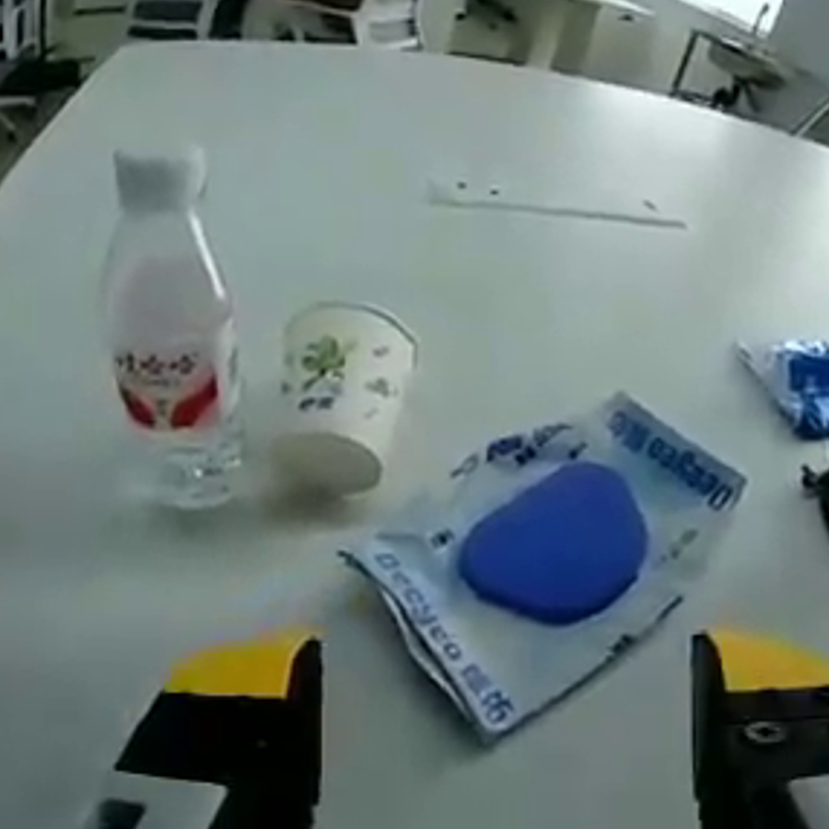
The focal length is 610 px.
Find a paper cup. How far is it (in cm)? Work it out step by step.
Position in the image: (352, 352)
Opposite edges: (336, 490), (354, 306)
Span in the image = sqrt((354 - 336)**2 + (490 - 306)**2) = 185 px
Actual span ~ 9.2 cm
Distance from the camera = focal length * actual span / span in the image = 610 * 9.2 / 185 = 30.3 cm
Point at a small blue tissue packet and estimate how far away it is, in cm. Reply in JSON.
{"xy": [569, 531], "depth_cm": 29.9}
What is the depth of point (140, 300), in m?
0.18
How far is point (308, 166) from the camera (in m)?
0.55
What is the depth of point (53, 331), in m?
0.31
